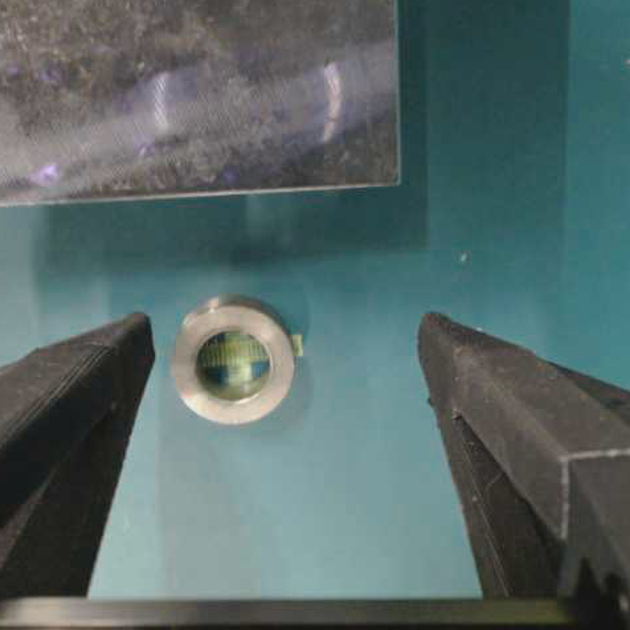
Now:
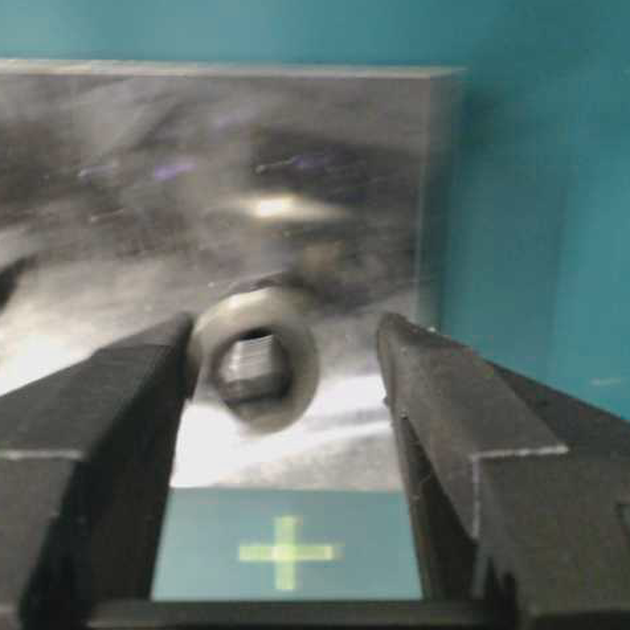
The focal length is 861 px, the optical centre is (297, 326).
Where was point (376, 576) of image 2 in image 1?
[363, 378]
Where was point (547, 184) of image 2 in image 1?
out of view
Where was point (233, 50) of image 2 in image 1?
out of view
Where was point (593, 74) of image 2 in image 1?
out of view
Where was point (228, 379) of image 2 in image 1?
moved
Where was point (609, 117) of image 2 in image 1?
out of view
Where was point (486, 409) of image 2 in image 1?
on the gripper
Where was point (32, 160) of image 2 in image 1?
out of view
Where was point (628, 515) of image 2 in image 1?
on the gripper
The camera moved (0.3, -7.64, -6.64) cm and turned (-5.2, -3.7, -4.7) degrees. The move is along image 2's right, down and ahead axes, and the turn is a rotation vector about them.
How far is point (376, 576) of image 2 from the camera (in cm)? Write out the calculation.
In image 1: (363, 378)
Lens distortion: small
With the camera's turn undone = (363, 378) rotated by (5.2, 3.7, 4.7) degrees = (418, 307)
Shift in y = 307 - 576 = -269 px
Pixels from centre = 307 - 326 = -19 px
Depth = (focal length * move down - pixels from centre * move ahead) / shift = (861 * (-7.64) - (-19) * (-6.64)) / (-269) = (-6578.04 - 126.16) / (-269) = -6704.2 / (-269) = 24.9 cm
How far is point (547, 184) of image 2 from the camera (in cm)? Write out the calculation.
In image 1: out of view, so can't triangulate
Depth: about 20.8 cm
